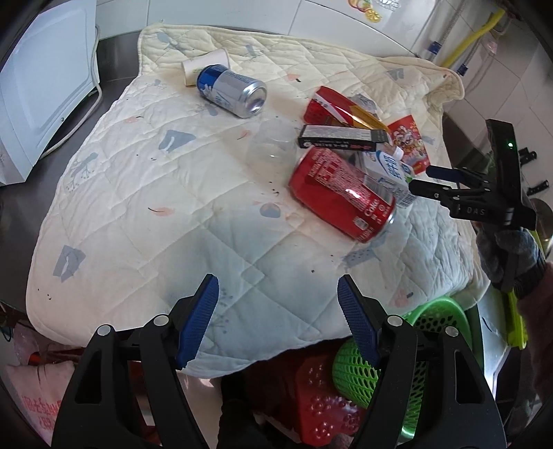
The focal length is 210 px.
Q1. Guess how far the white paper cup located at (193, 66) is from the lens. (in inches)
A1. 10.8 inches

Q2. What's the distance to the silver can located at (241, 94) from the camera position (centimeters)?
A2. 24.9 centimeters

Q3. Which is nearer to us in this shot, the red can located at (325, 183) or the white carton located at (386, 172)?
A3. the red can

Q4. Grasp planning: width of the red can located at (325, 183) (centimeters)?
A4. 6.4 centimeters

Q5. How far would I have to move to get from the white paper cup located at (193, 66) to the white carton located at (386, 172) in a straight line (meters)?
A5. 0.360 meters

